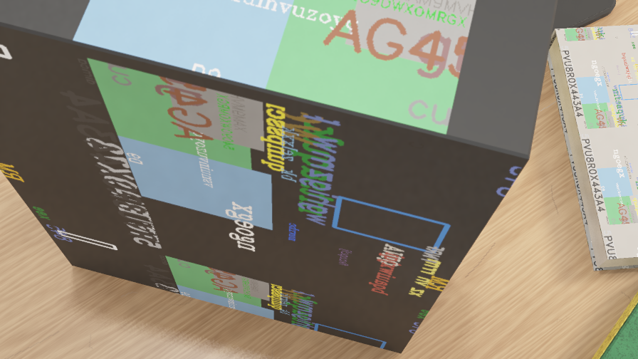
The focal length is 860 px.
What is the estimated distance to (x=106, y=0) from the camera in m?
0.240

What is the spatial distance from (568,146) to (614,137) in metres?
0.030

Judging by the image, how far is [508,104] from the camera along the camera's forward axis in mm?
233

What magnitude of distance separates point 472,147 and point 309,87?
4.7 centimetres

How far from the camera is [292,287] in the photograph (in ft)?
1.313

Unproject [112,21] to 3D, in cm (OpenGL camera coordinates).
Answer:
(-5.7, 4.4, -23.7)

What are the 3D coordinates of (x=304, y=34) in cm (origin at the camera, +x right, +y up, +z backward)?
(-0.4, 4.0, -23.8)

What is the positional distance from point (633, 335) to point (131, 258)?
0.261m

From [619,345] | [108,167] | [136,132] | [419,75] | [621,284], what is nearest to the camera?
[419,75]

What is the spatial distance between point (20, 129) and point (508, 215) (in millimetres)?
293

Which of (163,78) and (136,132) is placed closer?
(163,78)

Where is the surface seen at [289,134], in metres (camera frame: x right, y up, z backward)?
(-0.009, 0.013, -0.252)

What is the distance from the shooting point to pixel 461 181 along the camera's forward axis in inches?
9.87

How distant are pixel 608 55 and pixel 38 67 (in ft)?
1.217

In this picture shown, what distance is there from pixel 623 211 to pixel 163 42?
32.8 cm

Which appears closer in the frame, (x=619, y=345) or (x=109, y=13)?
(x=109, y=13)

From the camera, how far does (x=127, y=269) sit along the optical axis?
451 millimetres

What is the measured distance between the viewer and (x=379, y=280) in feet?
1.168

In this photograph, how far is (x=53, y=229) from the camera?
1.366 feet

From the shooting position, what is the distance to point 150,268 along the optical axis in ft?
1.430

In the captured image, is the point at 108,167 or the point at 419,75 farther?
the point at 108,167

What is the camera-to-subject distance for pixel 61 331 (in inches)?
18.18

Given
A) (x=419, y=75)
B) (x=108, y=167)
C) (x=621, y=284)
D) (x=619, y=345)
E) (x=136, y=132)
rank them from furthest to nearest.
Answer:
(x=621, y=284)
(x=619, y=345)
(x=108, y=167)
(x=136, y=132)
(x=419, y=75)
